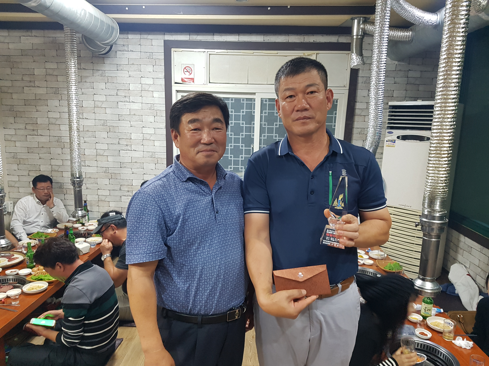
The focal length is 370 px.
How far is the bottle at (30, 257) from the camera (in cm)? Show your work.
Edge pixels: (28, 242), (31, 269)
Actual span ≈ 21.9 cm
Span in the image = √((31 - 28)² + (269 - 242)²) = 27 px
Distance from the camera = focal length × actual span / span in the image = 370 × 21.9 / 27 = 300.1 cm
